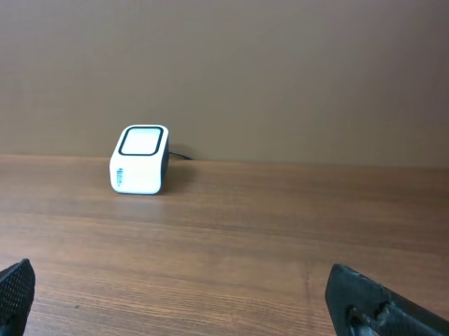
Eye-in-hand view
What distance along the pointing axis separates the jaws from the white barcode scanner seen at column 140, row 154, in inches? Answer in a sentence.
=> The fingertips would draw level with the white barcode scanner seen at column 140, row 154 after a forward move of 16.2 in.
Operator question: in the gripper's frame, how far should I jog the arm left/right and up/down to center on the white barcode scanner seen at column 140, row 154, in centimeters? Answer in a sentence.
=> Aligning the claw with the white barcode scanner seen at column 140, row 154 in the gripper's frame takes 7.1 cm to the left and 12.6 cm down.
